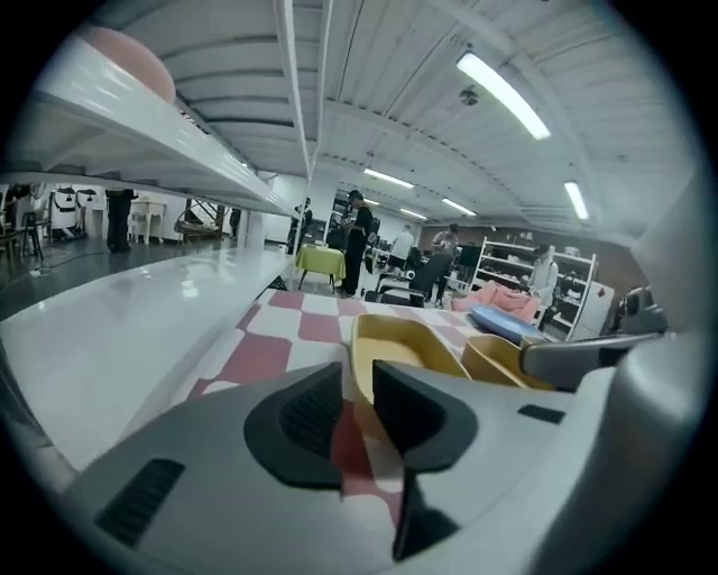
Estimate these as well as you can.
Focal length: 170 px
Quick check: how far is point 498,258 from point 250,215? Measure in cm. Format: JSON Answer: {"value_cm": 529}
From the camera, how far is point 293,320? Measure in cm. Format: JSON Answer: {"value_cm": 26}
Would you say point 434,213 sits under 300 centimetres away from the camera? Format: JSON Answer: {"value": false}
Distance, point 383,147 to point 263,227? Measure in cm. Format: JSON Answer: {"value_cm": 284}
